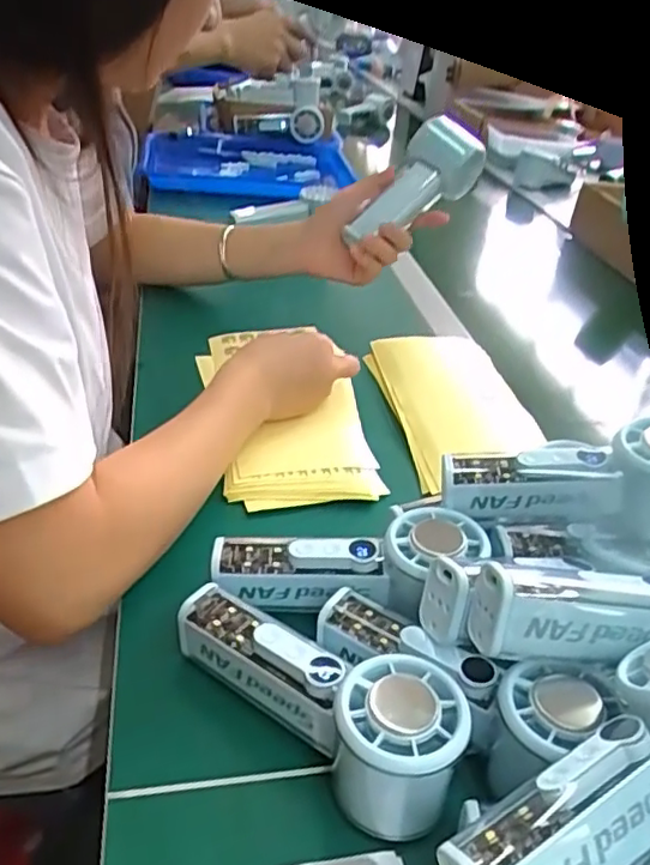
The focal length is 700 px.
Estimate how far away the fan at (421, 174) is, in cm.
68.1
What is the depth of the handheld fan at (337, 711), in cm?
33.3
